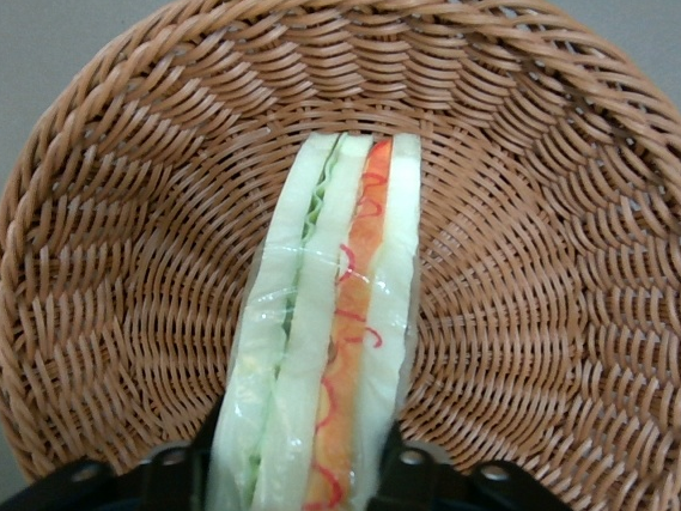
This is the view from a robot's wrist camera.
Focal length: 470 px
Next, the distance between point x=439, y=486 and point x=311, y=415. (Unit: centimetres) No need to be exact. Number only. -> 4
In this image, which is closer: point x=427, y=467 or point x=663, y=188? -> point x=427, y=467
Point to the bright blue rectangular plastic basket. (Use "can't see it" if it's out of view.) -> can't see it
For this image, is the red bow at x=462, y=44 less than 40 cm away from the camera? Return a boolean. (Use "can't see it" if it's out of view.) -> can't see it
